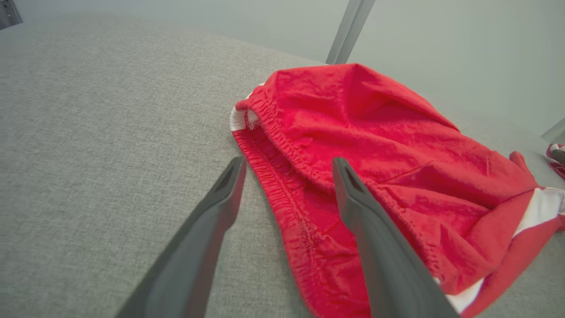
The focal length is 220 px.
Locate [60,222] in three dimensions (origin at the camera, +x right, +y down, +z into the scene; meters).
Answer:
(-0.120, 0.037, 0.112)

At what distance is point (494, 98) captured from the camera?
0.740m

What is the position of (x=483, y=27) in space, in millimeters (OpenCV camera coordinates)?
(567, -360, 588)

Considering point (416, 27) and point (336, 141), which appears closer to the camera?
point (336, 141)

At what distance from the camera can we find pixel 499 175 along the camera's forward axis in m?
0.181

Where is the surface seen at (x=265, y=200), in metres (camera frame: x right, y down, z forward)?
(-0.012, 0.032, 0.152)

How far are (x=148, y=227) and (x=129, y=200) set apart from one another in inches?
0.84

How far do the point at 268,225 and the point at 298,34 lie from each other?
2.086 ft

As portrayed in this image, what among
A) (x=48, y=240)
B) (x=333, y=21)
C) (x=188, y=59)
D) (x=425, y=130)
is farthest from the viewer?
(x=333, y=21)

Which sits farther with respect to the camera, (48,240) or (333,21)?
(333,21)

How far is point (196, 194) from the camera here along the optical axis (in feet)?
0.465

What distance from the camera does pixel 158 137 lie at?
0.162m

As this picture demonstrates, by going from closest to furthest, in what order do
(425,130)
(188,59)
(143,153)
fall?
(143,153)
(425,130)
(188,59)

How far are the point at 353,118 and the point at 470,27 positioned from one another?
683 mm

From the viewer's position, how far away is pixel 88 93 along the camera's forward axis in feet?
0.575

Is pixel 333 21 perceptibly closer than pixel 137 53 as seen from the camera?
No

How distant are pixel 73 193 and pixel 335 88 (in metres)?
0.203

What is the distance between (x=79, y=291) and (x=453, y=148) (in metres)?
0.277

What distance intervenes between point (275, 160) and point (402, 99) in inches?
5.01

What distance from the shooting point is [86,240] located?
11.1 centimetres

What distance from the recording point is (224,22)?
608 millimetres

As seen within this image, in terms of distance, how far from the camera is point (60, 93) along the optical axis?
16.8 centimetres

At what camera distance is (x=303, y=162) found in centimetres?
15.8
